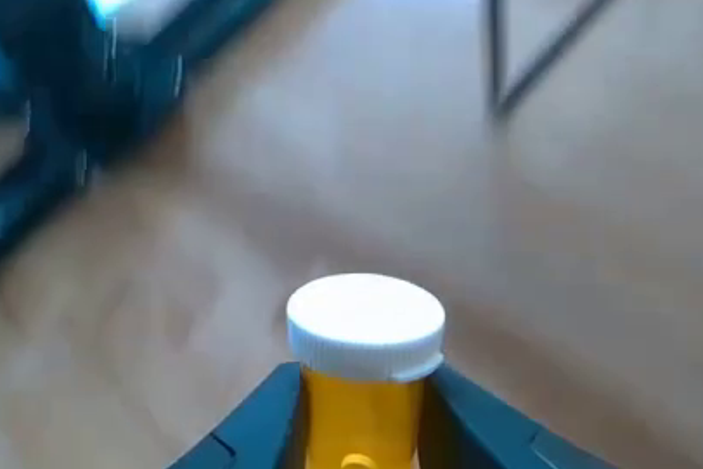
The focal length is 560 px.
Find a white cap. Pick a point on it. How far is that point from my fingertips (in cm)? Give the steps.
Where the fingertips would meet: pixel (365, 383), depth ≈ 10.9 cm
White cap: pixel (366, 319), depth ≈ 9.2 cm
Ahead = object depth − fingertip depth = 9.2 − 10.9 = -1.7 cm
Right of the fingertips ≈ -0.1 cm
Down from the fingertips ≈ -1.3 cm
Straight-line distance = √(ahead² + right² + down²) = √((-1.7)² + (-0.1)² + (-1.3)²) = 2.1 cm
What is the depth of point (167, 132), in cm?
45.8
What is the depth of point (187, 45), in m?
0.478
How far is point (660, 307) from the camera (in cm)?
28.2
